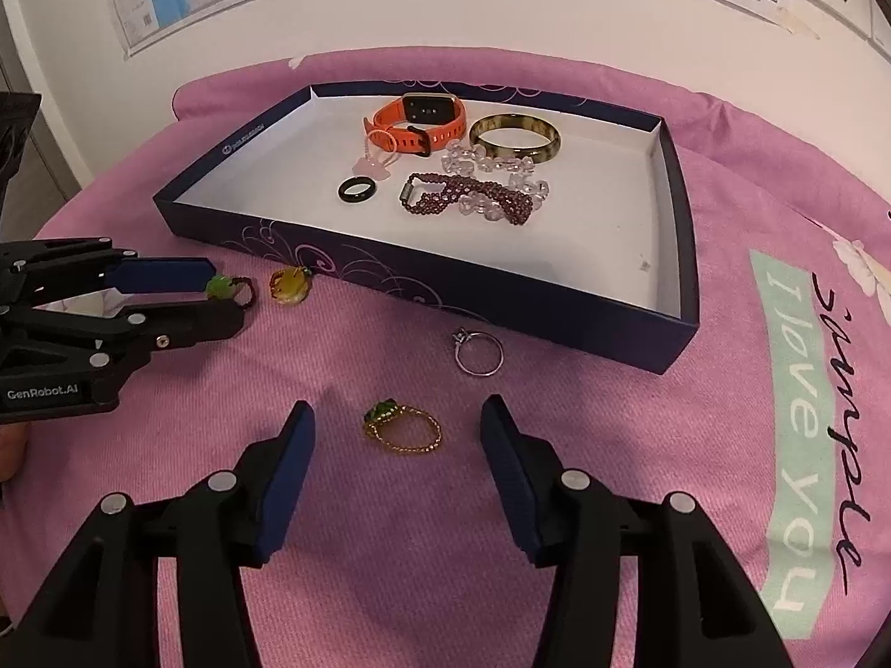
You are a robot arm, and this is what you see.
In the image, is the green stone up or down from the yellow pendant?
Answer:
down
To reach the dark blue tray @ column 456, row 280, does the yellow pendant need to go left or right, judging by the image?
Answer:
right
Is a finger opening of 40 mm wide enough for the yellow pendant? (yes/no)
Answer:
yes
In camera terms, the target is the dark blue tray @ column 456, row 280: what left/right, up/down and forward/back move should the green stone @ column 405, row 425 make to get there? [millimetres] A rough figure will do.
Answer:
19 to the right, then 50 up, then 10 forward
